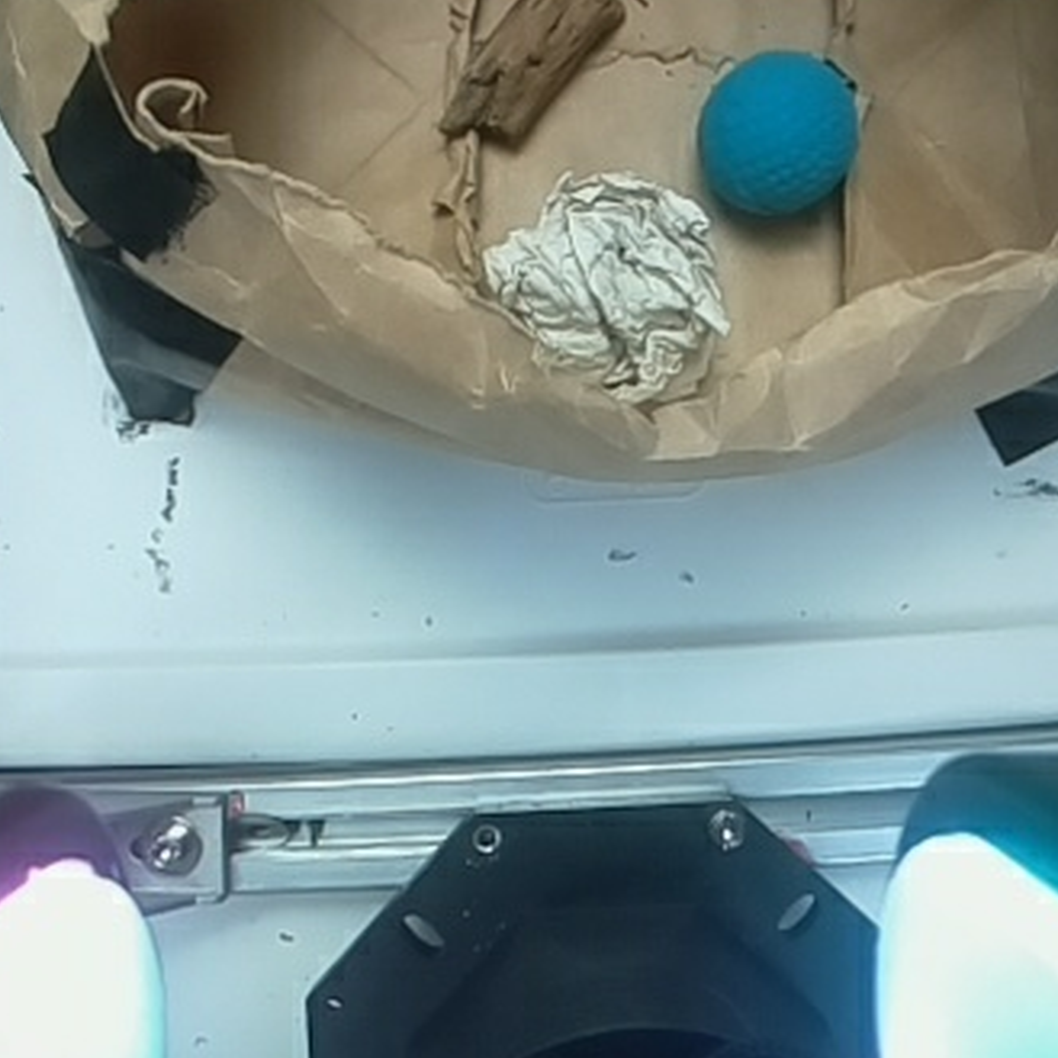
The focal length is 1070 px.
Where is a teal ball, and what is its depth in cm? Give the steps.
Position in the image: (776, 130)
Endpoints: (778, 53), (778, 217)
Size in the image = 217 − 53 = 164 px
True size ≈ 4.1 cm
Distance from the camera = focal length × true size / size in the image = 1070 × 4.1 / 164 = 26.8 cm
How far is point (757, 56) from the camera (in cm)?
27.1
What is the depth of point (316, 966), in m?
0.28
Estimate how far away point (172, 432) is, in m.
0.29
